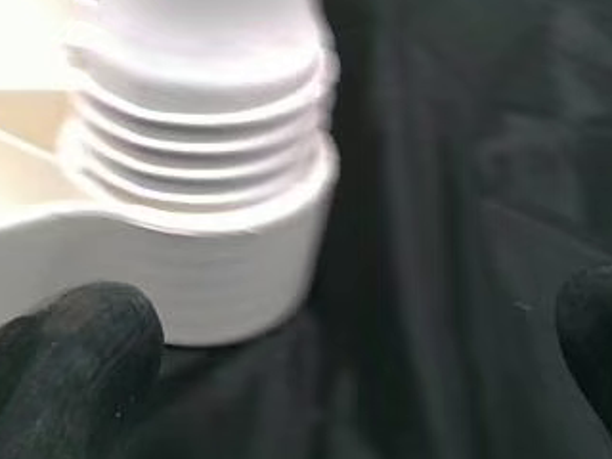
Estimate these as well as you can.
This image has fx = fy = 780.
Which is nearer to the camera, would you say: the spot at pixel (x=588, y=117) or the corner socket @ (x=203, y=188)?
The corner socket @ (x=203, y=188)
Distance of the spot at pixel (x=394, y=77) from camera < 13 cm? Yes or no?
No
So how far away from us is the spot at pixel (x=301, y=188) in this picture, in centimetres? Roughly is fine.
Approx. 16 cm
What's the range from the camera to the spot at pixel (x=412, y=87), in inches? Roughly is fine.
Approx. 11 in
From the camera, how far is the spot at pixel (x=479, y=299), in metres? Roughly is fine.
Approx. 0.19 m
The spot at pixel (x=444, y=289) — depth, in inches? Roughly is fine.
Approx. 8 in
